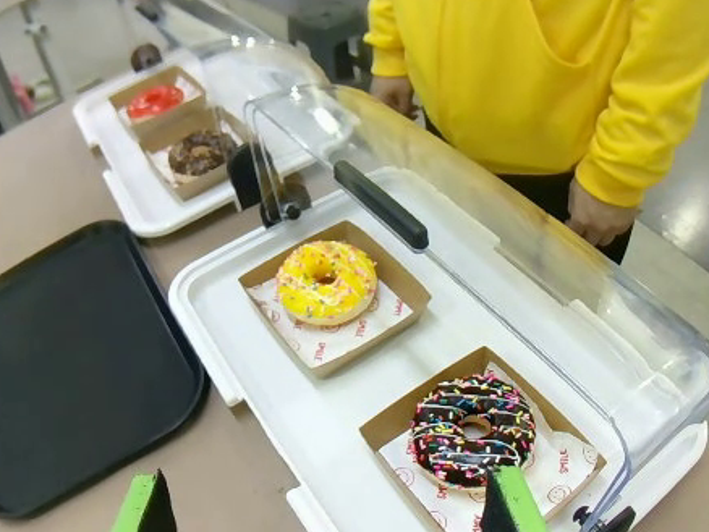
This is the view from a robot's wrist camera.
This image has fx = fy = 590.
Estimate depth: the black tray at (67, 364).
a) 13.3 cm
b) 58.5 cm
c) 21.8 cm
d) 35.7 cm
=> b) 58.5 cm
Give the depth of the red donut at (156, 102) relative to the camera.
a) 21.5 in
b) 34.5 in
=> b) 34.5 in
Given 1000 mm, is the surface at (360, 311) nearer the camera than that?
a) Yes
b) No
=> a) Yes
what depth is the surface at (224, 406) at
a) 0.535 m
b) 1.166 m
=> a) 0.535 m
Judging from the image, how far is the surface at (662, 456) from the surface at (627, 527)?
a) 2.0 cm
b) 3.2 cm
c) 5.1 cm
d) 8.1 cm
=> d) 8.1 cm
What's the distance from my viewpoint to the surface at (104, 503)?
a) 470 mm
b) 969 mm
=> a) 470 mm
